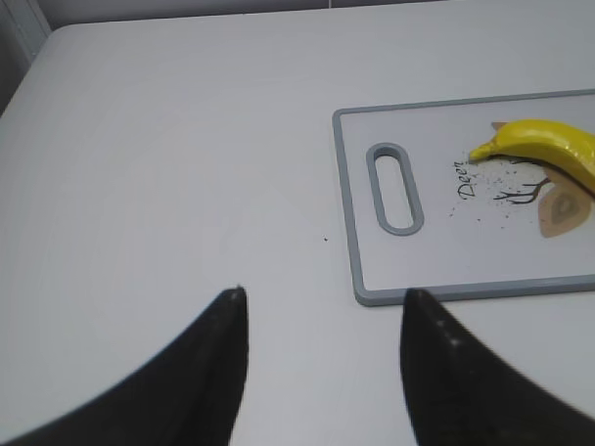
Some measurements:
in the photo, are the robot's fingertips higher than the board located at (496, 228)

No.

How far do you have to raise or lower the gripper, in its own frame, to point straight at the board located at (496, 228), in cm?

8.9 cm down.

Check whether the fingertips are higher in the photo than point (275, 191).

No.

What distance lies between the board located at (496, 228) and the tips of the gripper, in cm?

31.2 cm.

